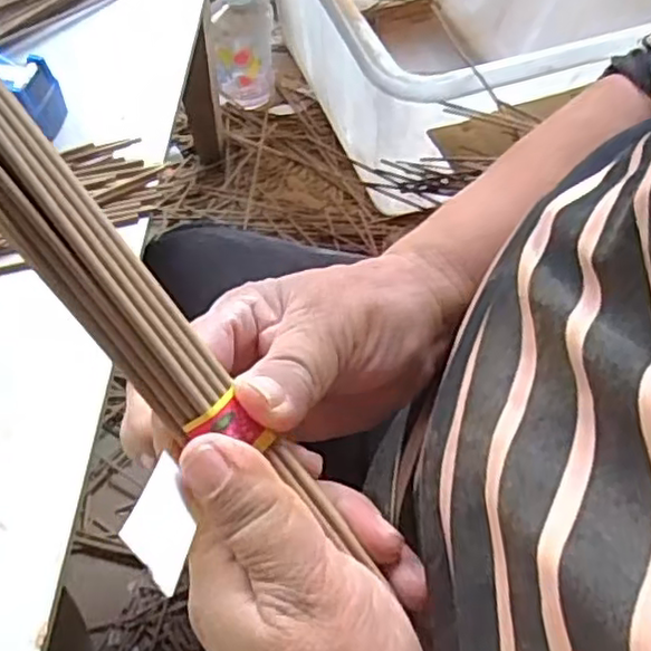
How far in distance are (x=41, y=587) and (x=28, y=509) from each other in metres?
0.037

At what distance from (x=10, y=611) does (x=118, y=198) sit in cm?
24.1

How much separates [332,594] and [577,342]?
9.1cm

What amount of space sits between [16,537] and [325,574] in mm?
214

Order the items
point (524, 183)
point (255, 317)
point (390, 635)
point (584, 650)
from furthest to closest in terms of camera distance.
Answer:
point (524, 183) → point (255, 317) → point (390, 635) → point (584, 650)

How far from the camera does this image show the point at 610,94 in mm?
333

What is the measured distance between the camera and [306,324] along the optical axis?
9.55 inches

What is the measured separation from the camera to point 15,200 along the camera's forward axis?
18.8 cm

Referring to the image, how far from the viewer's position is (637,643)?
149 mm

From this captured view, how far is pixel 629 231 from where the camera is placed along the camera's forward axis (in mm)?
203

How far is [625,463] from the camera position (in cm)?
18.0

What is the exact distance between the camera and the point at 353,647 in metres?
0.189

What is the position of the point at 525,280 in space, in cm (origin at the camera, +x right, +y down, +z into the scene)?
(5.8, -1.5, 22.4)

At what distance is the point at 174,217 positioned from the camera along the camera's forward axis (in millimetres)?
937

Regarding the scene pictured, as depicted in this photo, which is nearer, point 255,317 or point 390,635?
point 390,635

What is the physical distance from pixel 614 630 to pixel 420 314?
0.434ft

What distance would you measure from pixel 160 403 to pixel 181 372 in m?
0.011

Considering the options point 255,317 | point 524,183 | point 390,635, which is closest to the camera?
point 390,635

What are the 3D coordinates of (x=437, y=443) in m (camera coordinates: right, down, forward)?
(0.032, 0.034, 0.228)

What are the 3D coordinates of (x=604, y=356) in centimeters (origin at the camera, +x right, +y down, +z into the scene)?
(6.7, 0.6, 19.0)

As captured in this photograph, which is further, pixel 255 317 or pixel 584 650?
pixel 255 317

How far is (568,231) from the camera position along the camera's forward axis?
22.5 centimetres
